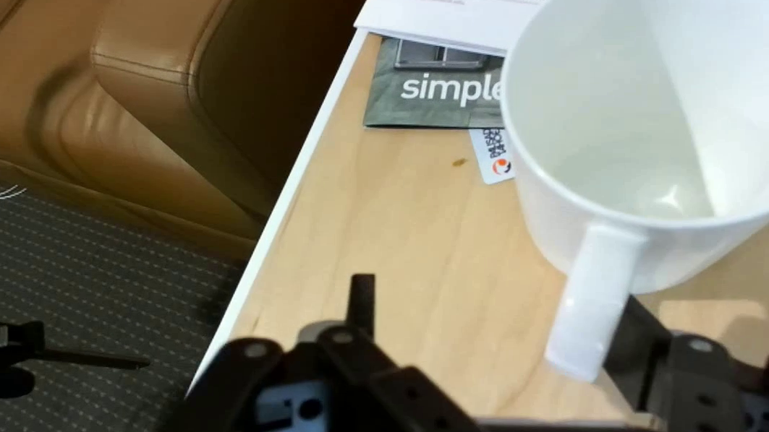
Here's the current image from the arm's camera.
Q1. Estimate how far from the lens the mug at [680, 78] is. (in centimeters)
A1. That's 19 cm.

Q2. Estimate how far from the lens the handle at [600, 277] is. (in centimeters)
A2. That's 14 cm.

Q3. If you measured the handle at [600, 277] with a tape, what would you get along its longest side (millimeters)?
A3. Around 41 mm, longest side.

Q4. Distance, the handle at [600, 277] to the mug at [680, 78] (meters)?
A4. Roughly 0.10 m in a straight line.

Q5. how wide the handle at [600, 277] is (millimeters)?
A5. Maybe 16 mm.

